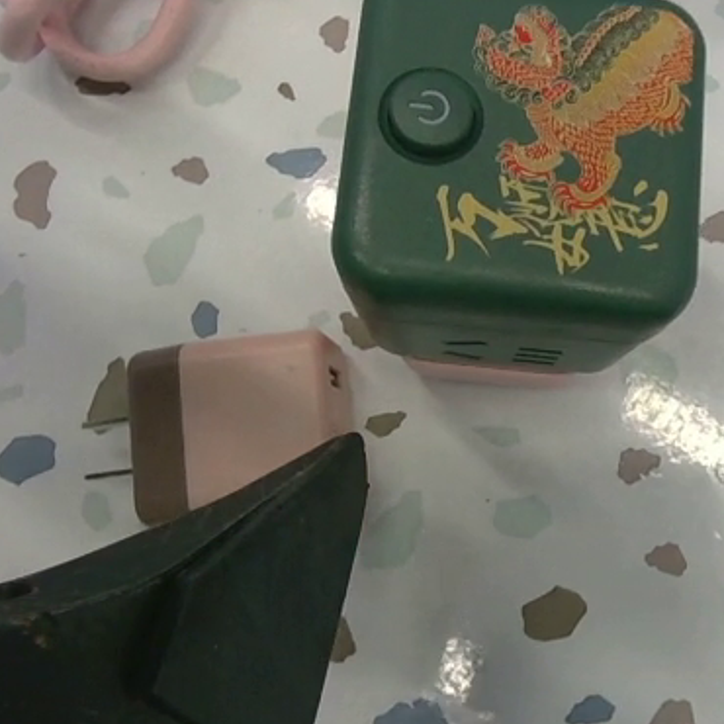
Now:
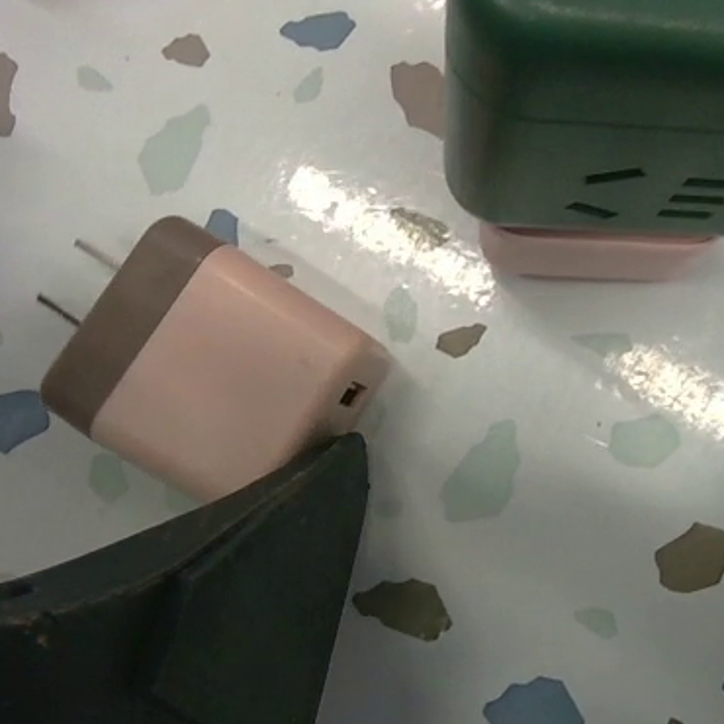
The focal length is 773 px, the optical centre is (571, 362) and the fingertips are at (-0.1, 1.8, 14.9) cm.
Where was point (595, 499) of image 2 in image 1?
[479, 560]
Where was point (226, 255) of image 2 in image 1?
[203, 346]
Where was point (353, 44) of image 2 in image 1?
[323, 174]
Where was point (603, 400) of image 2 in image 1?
[492, 481]
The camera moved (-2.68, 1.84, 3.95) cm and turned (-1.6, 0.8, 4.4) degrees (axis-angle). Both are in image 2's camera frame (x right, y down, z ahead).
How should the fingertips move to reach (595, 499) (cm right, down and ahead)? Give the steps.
In image 1: (479, 560)
Lens distortion: small
With the camera's turn undone = (479, 560) rotated by (1.6, -0.8, -4.4) degrees = (483, 544)
Disparity in x = 483 - 595 = -112 px
Pixels from centre = 483 - 571 = -88 px
Depth = (focal length · move right - pixels from centre · move ahead) / disparity = (773 · (-2.68) - (-88) · 3.95) / (-112) = (-2071.64 - (-347.6)) / (-112) = -1724.04 / (-112) = 15.4 cm
Right of the camera = (x - centre x) · depth / focal length = (595 - 571) · 15.4 / 773 = 0.5 cm
Down from the camera = (y - centre y) · depth / focal length = (499 - 362) · 15.4 / 773 = 2.7 cm
Offset = (right, down, depth) - fingertips = (0.5, 2.7, 15.4) - (-0.1, 1.8, 14.9) = (0.6, 0.9, 0.5) cm
Between the fingers? yes
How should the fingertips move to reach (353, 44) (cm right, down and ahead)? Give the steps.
In image 1: (323, 174)
Lens distortion: small
With the camera's turn undone = (323, 174) rotated by (1.6, -0.8, -4.4) degrees = (295, 170)
Disparity in y = 170 - 44 = 126 px
Pixels from centre = 170 - 362 = -192 px
Depth = (focal length · move down - pixels from centre · move ahead) / disparity = (773 · 1.84 - (-192) · 3.95) / 126 = (1422.32 - (-758.4)) / 126 = 2180.72 / 126 = 17.3 cm
Right of the camera = (x - centre x) · depth / focal length = (353 - 571) · 17.3 / 773 = -4.9 cm
Down from the camera = (y - centre y) · depth / focal length = (44 - 362) · 17.3 / 773 = -7.1 cm
Offset = (right, down, depth) - fingertips = (-4.9, -7.1, 17.3) - (-0.1, 1.8, 14.9) = (-4.8, -8.9, 2.4) cm
Between the fingers? no
